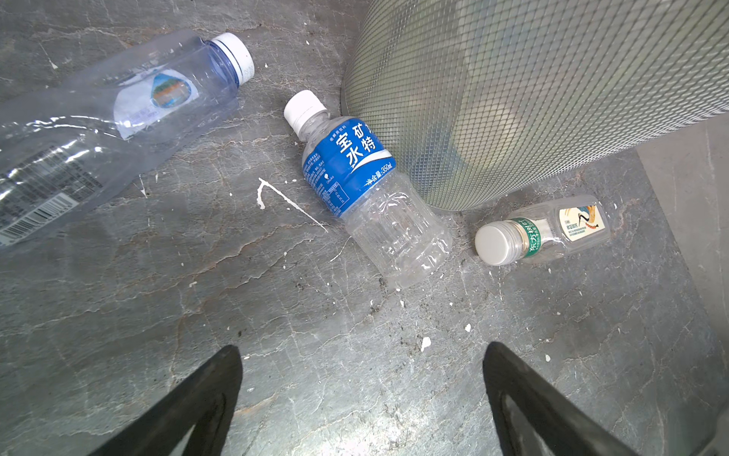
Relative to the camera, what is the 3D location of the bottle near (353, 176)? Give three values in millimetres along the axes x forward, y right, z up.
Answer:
179, -8, 26
